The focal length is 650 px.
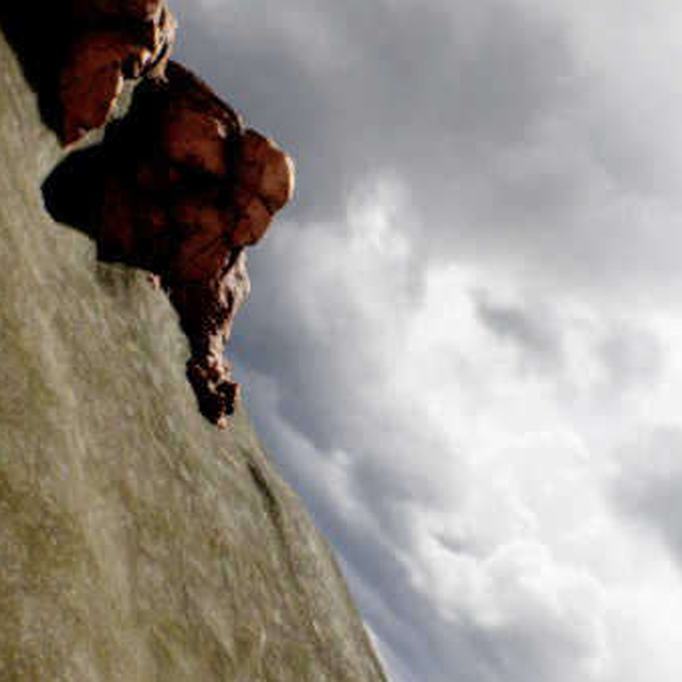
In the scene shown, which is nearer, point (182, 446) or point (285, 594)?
point (182, 446)

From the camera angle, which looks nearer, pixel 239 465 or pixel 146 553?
pixel 146 553

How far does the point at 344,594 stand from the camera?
6665cm

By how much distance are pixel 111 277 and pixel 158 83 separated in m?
9.43

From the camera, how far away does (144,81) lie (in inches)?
1045

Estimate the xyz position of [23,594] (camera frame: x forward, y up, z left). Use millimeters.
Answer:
(9788, -3637, 4599)

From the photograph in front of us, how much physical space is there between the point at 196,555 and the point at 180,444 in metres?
3.97

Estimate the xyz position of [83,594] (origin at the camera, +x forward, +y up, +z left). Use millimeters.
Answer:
(11598, -4334, 4434)

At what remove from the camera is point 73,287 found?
18.7 m

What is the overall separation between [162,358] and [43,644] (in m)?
15.3

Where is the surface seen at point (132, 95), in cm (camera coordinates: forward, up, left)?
(2539, 964, 816)

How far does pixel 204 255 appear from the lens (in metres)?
28.7

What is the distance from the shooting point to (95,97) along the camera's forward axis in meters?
19.9

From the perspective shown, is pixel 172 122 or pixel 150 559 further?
pixel 172 122

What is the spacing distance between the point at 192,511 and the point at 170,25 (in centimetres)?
1724

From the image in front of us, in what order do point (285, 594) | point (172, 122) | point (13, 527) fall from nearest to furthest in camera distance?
point (13, 527) < point (285, 594) < point (172, 122)

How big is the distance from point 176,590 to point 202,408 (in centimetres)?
1026

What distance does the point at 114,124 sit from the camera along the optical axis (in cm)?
2359

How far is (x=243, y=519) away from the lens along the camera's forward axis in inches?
979

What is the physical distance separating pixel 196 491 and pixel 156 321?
713 centimetres

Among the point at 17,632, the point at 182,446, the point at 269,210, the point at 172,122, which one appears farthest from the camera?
the point at 269,210

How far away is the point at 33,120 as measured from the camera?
18223 millimetres

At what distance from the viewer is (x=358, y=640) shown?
2390 inches
